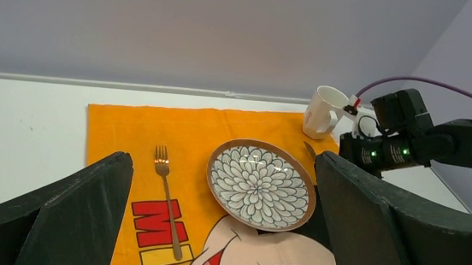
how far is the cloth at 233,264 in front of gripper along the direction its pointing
6.1 centimeters.
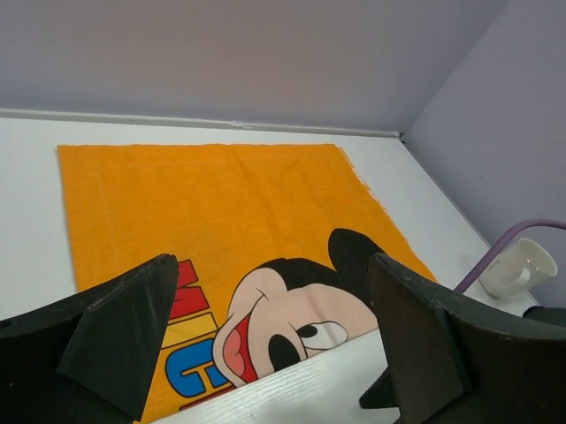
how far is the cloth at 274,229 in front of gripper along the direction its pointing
26.0 centimeters.
